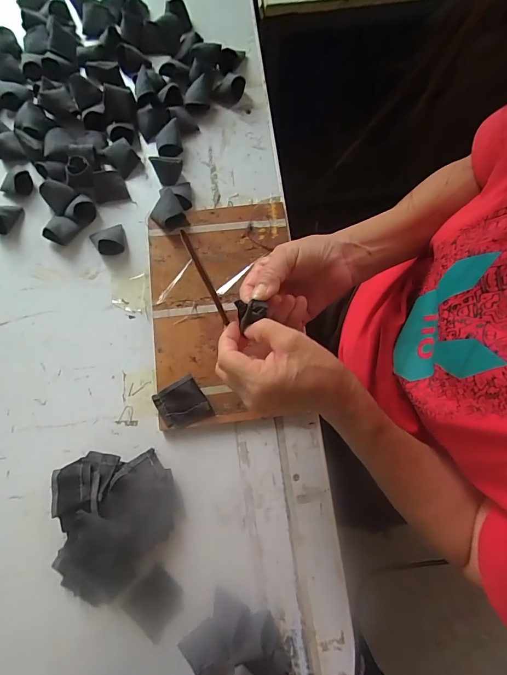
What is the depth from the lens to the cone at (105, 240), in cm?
45.7
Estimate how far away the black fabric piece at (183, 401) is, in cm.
41.6
